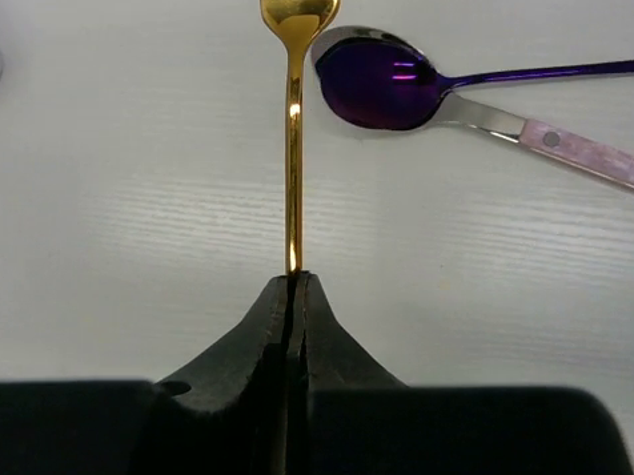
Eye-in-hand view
Query: From where this photo was taken, how far away is pixel column 620, row 107? No need to be exact.
Result: Roughly 23 centimeters.
Query: the camera and pixel column 92, row 277 less than 53 centimeters apart? Reply YES or NO.
Result: YES.
Query: Pixel column 446, row 168 is less than 30 centimeters from camera, true? Reply YES or NO.
Result: YES.
Query: What depth would a depth sensor at the camera report for pixel column 618, row 222? No need to be exact.
Result: Roughly 22 centimeters.
Query: Is pixel column 592, row 218 nearer than 10 centimeters to the camera or not? Reply YES or NO.
Result: NO.
Query: For this image, determine the depth of pixel column 279, row 188. No need to be exact.
Result: Roughly 25 centimeters.
Query: How far is pixel column 421, row 15 from me, looking through this camera? No need to be exact.
Result: Roughly 24 centimeters.
Query: In the actual world, pixel column 592, row 218 is how far from pixel column 620, row 107? No need to be exact.
Result: Roughly 5 centimeters.
